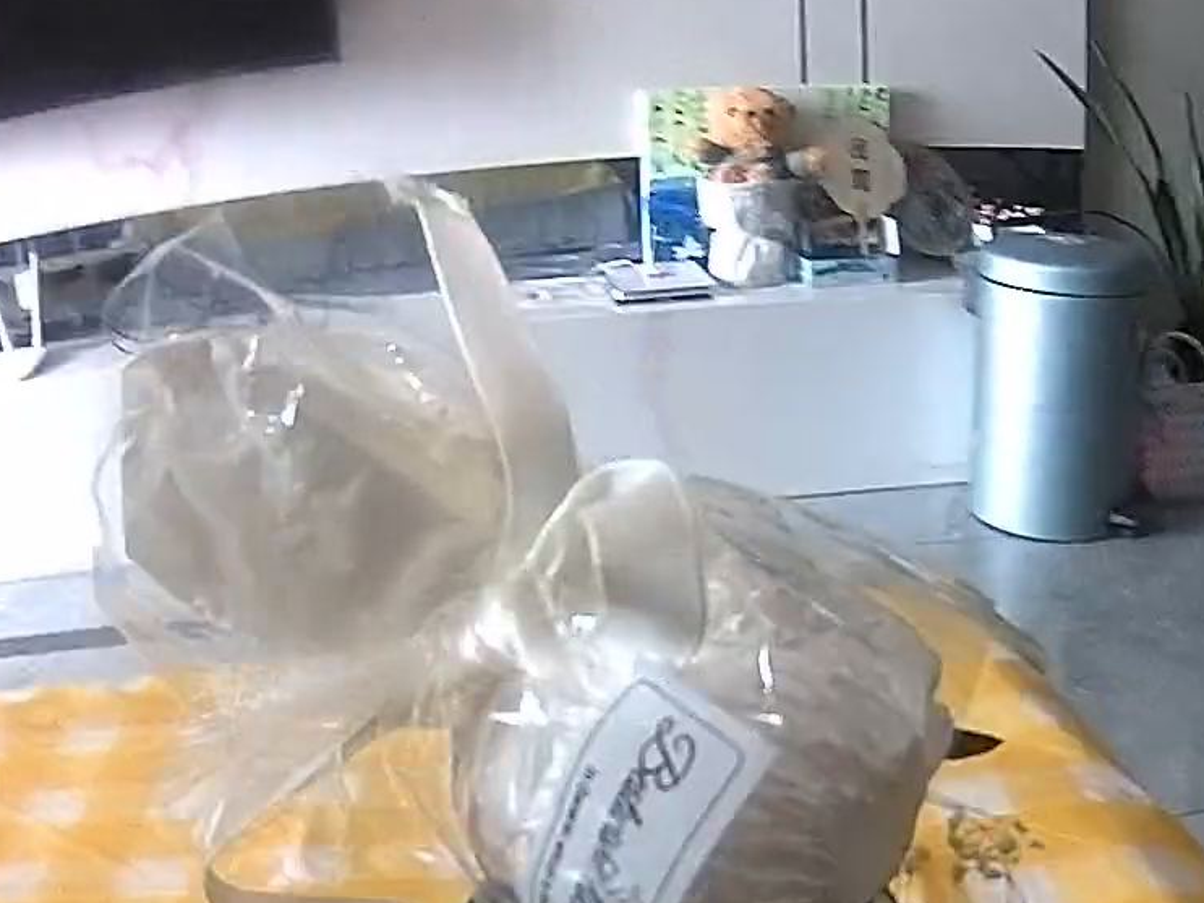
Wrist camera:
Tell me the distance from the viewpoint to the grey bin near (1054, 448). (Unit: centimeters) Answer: 156.1 cm
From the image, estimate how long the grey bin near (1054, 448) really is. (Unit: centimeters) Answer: 41.6 cm
